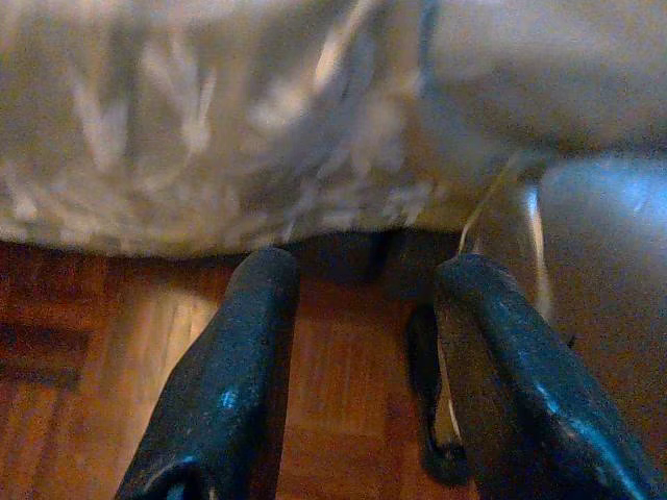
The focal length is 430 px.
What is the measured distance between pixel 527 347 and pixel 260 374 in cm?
4.0

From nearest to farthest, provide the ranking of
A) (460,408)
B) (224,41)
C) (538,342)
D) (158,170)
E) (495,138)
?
(538,342)
(460,408)
(224,41)
(495,138)
(158,170)

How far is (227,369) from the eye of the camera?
0.197 ft

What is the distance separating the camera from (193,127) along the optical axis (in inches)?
6.50

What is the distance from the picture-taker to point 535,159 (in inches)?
6.68

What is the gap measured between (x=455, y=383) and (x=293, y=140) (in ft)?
0.386

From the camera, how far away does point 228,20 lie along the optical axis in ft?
0.415

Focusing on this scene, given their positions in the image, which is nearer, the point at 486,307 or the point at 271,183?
the point at 486,307

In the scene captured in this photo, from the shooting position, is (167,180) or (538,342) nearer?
(538,342)

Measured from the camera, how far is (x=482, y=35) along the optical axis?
12.5 cm

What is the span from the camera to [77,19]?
13.3 cm

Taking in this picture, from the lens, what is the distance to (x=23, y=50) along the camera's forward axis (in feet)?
0.478

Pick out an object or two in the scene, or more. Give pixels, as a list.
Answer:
- wooden floor (93,344)

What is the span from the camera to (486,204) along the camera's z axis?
0.698 feet

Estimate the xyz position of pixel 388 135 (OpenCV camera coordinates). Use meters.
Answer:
(0.022, -0.047, 0.171)

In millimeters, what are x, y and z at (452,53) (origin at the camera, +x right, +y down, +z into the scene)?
(37, -62, 131)

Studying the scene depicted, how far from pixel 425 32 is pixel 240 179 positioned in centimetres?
11.1

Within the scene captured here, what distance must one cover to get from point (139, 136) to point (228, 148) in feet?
0.124
